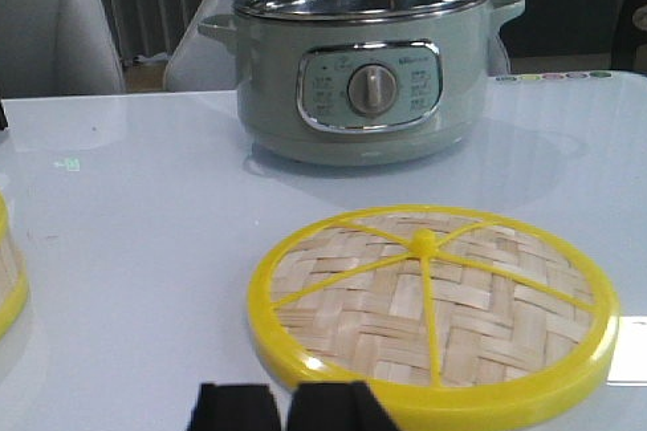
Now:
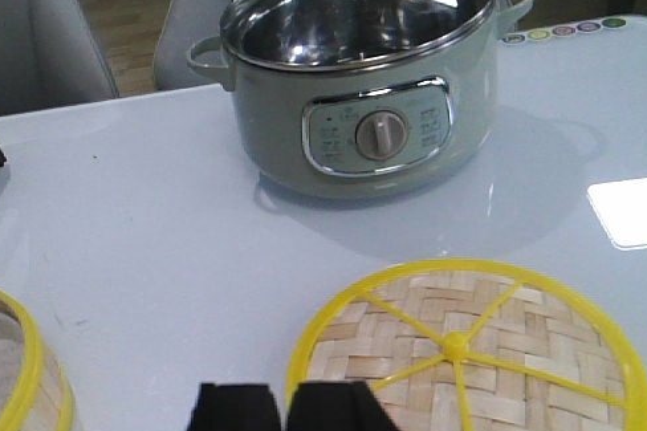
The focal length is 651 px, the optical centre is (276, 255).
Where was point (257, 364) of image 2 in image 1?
[223, 278]
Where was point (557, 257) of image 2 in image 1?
[534, 221]
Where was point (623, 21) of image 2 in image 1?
[609, 74]
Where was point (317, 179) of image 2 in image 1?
[306, 135]
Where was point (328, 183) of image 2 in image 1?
[316, 140]
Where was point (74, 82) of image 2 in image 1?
[88, 80]
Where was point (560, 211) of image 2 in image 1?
[539, 190]
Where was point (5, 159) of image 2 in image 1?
[7, 125]
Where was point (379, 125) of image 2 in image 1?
[372, 78]
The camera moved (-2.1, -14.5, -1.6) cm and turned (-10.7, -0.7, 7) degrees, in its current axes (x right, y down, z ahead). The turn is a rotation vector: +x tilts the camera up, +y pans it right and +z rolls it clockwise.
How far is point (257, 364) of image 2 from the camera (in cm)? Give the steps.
Match in image 1: (223, 278)
Lens distortion: small
Corrected for the turn = (223, 278) rotated by (10.7, 0.7, -7) degrees = (226, 162)
Parallax in y = 162 − 364 = -202 px
Pixels from centre = 162 − 255 = -93 px
Depth = (focal length × move down − pixels from centre × move ahead) / parallax = (651 × (-14.5) − (-93) × (-1.6)) / (-202) = (-9439.5 − 148.8) / (-202) = -9588.3 / (-202) = 47.5 cm
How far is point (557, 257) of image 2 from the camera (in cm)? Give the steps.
Match in image 1: (534, 221)
Lens distortion: small
Corrected for the turn = (534, 221) rotated by (10.7, 0.7, -7) degrees = (538, 63)
Parallax in y = 63 − 257 = -194 px
Pixels from centre = 63 − 255 = -192 px
Depth = (focal length × move down − pixels from centre × move ahead) / parallax = (651 × (-14.5) − (-192) × (-1.6)) / (-194) = (-9439.5 − 307.2) / (-194) = -9746.7 / (-194) = 50.2 cm
